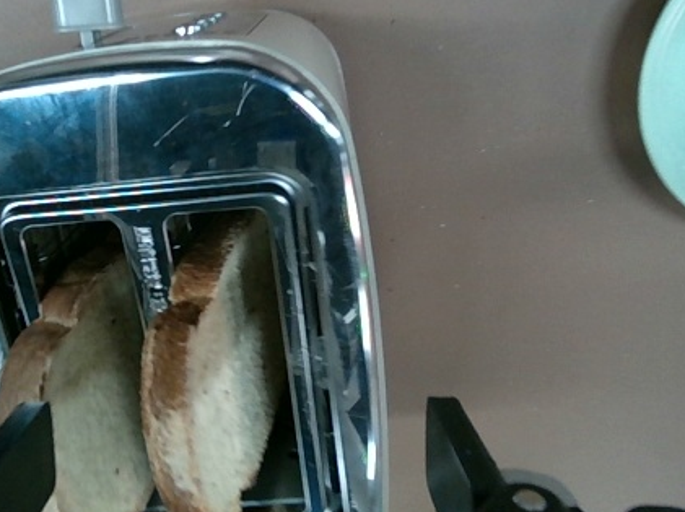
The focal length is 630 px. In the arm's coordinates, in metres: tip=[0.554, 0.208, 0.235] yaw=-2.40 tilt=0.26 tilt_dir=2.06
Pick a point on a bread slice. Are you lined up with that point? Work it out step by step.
Bread slice: pixel (215, 379)
Going straight down, the gripper lands at: (268, 270)
Error right in the image ~ -0.016 m
Error up in the image ~ -0.022 m
Image right, in the arm's axes = (cos(yaw), sin(yaw)) = (cos(-2.40), sin(-2.40)) = (-0.737, -0.675)
Image up, in the arm's axes = (-sin(yaw), cos(yaw)) = (0.675, -0.737)
Move = error right * image right + error up * image up = -0.016 * (-0.737, -0.675) + (-0.022) * (0.675, -0.737) = (-0.003, 0.027) m
Goal = tip + move = (0.554, 0.208) + (-0.003, 0.027) = (0.551, 0.235) m
Distance to move = sqrt((-0.003)**2 + 0.027**2) = 0.027 m
Lined up (within 0.02 m)? 0.027 >= 0.02, so no
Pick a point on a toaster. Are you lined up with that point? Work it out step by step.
Toaster: pixel (178, 119)
Going straight down, the gripper lands at: (268, 270)
Error right in the image ~ -0.026 m
Error up in the image ~ 0.063 m
Image right, in the arm's axes = (cos(yaw), sin(yaw)) = (cos(-2.40), sin(-2.40)) = (-0.737, -0.675)
Image up, in the arm's axes = (-sin(yaw), cos(yaw)) = (0.675, -0.737)
Move = error right * image right + error up * image up = -0.026 * (-0.737, -0.675) + 0.063 * (0.675, -0.737) = (0.062, -0.029) m
Goal = tip + move = (0.554, 0.208) + (0.062, -0.029) = (0.616, 0.179) m
Distance to move = sqrt(0.062**2 + (-0.029)**2) = 0.068 m
Lined up (within 0.02 m)? 0.068 >= 0.02, so no
